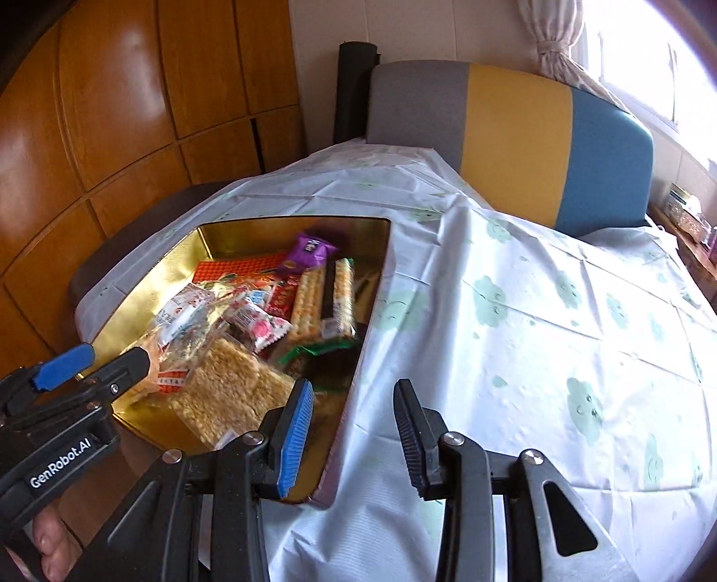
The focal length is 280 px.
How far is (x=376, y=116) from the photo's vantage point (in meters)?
0.849

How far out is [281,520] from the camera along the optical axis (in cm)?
13.9

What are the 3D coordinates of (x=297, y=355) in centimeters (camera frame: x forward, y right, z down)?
(19.5, -4.0, 3.1)

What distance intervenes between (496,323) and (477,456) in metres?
0.198

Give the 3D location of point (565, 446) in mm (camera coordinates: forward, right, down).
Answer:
(149, 168, 105)

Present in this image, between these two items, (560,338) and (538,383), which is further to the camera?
(560,338)

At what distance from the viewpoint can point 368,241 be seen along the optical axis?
0.307 meters

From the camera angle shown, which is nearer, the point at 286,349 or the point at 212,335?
the point at 286,349

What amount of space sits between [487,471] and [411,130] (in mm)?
1049

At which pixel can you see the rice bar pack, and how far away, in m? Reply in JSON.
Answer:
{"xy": [223, 384], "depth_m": 0.174}

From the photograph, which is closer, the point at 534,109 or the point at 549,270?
the point at 549,270

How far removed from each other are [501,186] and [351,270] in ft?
2.745

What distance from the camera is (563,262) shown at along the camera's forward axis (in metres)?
0.306

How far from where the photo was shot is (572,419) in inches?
6.43

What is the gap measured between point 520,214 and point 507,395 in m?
0.854

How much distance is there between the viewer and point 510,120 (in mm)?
628

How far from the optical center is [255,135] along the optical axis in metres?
0.997

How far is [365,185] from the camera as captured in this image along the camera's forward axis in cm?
50.2
